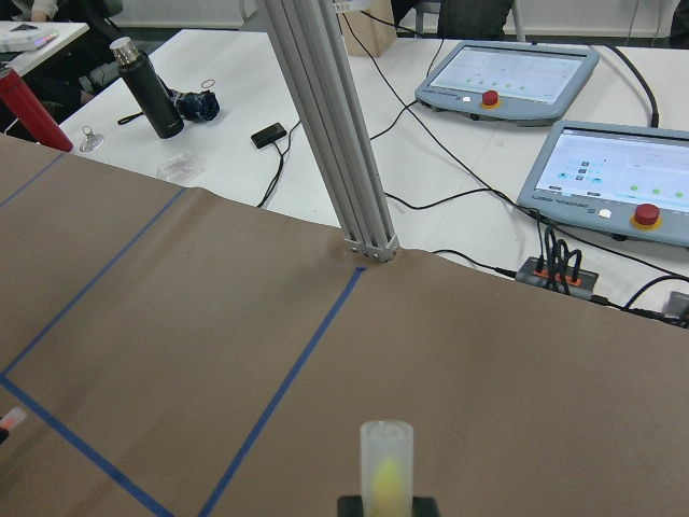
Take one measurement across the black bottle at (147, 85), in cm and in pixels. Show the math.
Real size ≈ 6.8 cm
Edge pixels: (132, 94), (159, 79)
Size in pixels = √((159 - 132)² + (94 - 79)²) = 31 px
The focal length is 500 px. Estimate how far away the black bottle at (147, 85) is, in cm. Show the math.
Distance = focal length · real size / size in pixels = 500 · 6.8 / 31 = 109.7 cm
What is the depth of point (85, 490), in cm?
54.7
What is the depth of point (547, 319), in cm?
53.6
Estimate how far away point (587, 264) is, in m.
0.681
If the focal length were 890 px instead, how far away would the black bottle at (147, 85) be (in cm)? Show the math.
Distance = focal length · real size / size in pixels = 890 · 6.8 / 31 = 195.2 cm
